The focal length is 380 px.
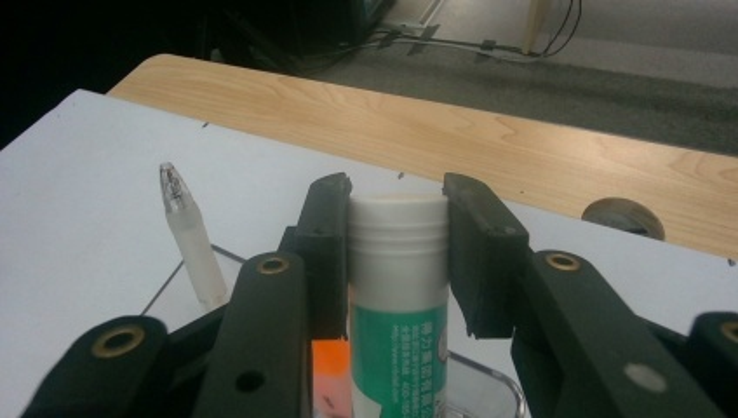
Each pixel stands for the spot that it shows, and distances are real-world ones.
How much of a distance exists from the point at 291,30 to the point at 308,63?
181 millimetres

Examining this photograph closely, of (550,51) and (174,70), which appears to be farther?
(550,51)

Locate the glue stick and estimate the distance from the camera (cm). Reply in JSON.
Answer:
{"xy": [399, 288], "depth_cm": 8.8}

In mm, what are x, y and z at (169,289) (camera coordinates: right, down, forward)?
(-76, 31, 144)

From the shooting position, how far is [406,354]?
0.290 feet

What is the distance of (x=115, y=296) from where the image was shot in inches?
10.37

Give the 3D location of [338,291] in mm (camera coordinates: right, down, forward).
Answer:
(-6, 17, 79)

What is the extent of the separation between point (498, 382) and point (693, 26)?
6.011 feet

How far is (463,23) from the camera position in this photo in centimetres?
158.2

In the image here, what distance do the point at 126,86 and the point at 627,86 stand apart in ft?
4.642

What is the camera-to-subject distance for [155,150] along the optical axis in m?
0.346

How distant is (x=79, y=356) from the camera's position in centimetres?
5.4

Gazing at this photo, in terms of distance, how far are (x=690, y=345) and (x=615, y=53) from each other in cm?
163.1

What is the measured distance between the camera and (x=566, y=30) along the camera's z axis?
145.6 cm

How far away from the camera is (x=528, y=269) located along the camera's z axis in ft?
0.244

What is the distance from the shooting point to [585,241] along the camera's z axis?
0.765ft

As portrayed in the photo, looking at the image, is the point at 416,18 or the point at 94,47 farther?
the point at 416,18

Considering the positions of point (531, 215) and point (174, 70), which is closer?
point (531, 215)
